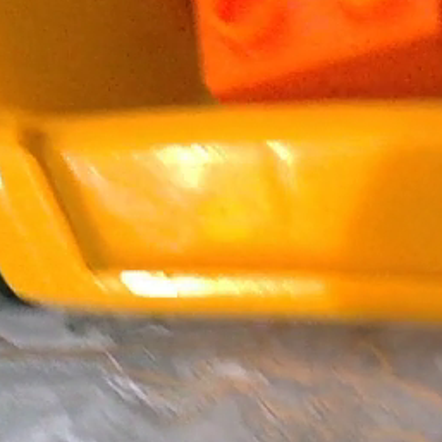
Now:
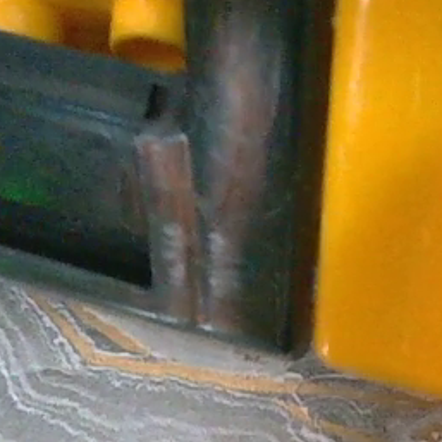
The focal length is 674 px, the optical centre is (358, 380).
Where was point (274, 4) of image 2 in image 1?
out of view
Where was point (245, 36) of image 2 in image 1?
out of view
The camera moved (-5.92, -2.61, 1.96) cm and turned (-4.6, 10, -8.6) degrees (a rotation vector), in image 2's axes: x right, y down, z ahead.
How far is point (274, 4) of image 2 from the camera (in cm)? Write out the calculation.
In image 1: out of view, so can't triangulate
Depth ≈ 4.4 cm
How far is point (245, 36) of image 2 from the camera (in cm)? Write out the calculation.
In image 1: out of view, so can't triangulate
Depth ≈ 4.6 cm
